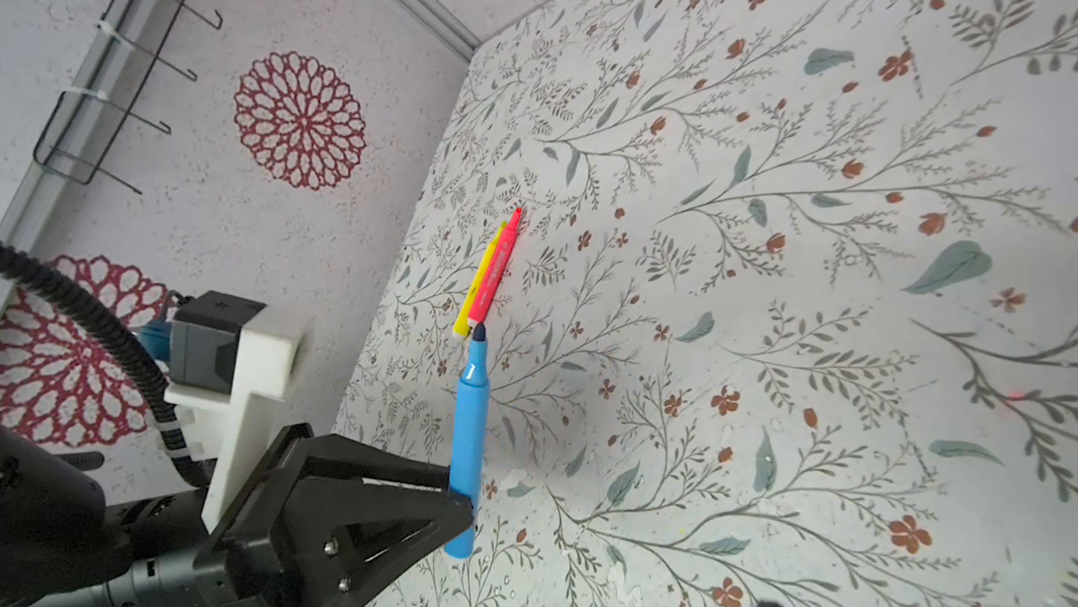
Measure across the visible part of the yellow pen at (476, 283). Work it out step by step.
Actual size ≈ 10.0 cm
Edge pixels: (459, 337), (492, 238)
Size in the image = sqrt((492 - 459)^2 + (337 - 238)^2) = 104 px
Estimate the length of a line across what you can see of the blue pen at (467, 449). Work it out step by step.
Actual size ≈ 11.5 cm
Edge pixels: (457, 557), (479, 323)
Size in the image = sqrt((479 - 457)^2 + (557 - 323)^2) = 235 px
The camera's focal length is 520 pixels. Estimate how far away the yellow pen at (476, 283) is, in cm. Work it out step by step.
Distance from the camera = focal length * actual size / size in the image = 520 * 10.0 / 104 = 50.0 cm
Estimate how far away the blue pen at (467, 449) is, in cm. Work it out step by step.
Distance from the camera = focal length * actual size / size in the image = 520 * 11.5 / 235 = 25.4 cm
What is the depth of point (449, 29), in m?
0.821
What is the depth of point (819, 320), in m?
0.276
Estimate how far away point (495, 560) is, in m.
0.393
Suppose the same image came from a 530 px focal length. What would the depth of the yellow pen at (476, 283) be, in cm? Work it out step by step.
Distance from the camera = focal length * actual size / size in the image = 530 * 10.0 / 104 = 51.0 cm
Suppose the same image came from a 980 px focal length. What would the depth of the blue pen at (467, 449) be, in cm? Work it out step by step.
Distance from the camera = focal length * actual size / size in the image = 980 * 11.5 / 235 = 48.0 cm
